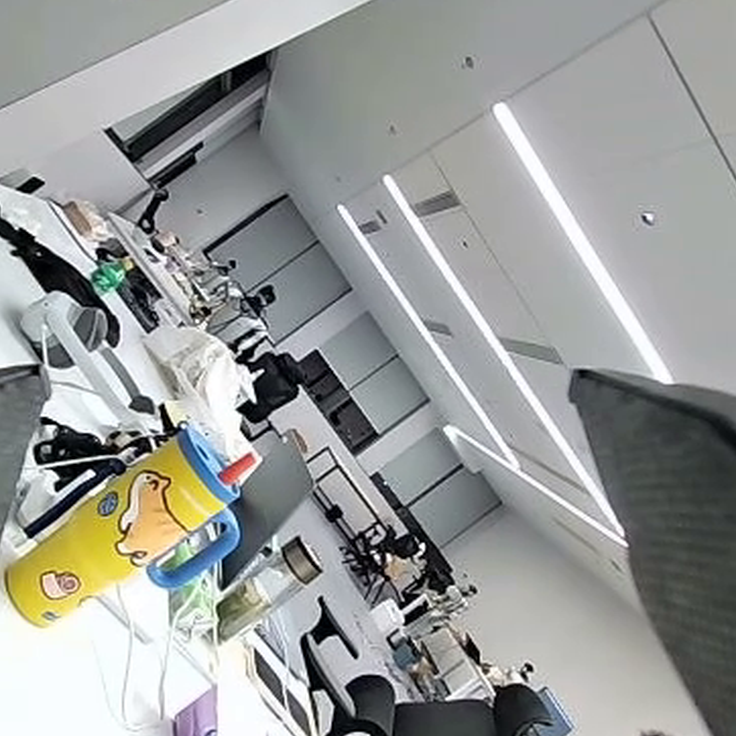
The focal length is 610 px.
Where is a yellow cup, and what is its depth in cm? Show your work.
Position in the image: (118, 531)
Edge pixels: (28, 621), (221, 477)
Size in pixels = sqrt((221 - 28)**2 + (621 - 477)**2) = 241 px
Physical size ~ 21.0 cm
Depth = focal length * physical size / size in pixels = 610 * 21.0 / 241 = 53.2 cm
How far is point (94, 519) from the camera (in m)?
0.547
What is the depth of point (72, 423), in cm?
91.0
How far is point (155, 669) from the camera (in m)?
0.684
